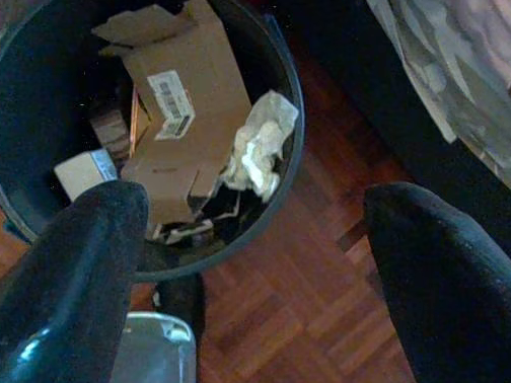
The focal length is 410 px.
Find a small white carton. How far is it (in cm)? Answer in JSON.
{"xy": [84, 170], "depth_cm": 43.7}
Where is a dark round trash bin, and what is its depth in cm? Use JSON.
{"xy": [5, 84], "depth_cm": 37.7}
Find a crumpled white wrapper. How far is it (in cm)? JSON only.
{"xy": [261, 144], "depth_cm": 39.8}
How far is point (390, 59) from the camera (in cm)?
48.8
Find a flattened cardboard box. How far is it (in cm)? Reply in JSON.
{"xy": [179, 125], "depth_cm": 50.0}
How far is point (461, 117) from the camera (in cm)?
45.1
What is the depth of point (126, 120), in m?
0.543
